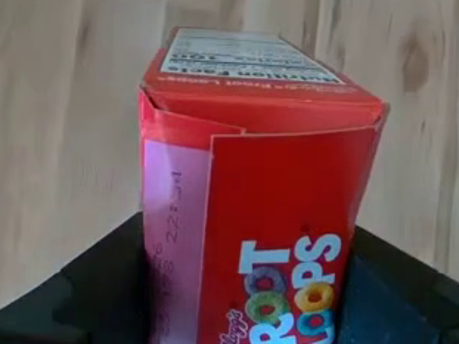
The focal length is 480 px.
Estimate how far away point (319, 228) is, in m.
0.08
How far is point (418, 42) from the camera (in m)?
0.29
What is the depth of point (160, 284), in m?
0.09
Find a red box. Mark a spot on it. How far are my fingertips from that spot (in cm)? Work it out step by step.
Where the fingertips would meet: pixel (241, 236), depth ≈ 11.0 cm
Red box: pixel (260, 124), depth ≈ 7.4 cm
Ahead = object depth - fingertip depth = 7.4 - 11.0 = -3.6 cm
Right of the fingertips ≈ 0.0 cm
Down from the fingertips ≈ -2.3 cm
Straight-line distance = √(ahead² + right² + down²) = √((-3.6)² + 0.0² + (-2.3)²) = 4.3 cm
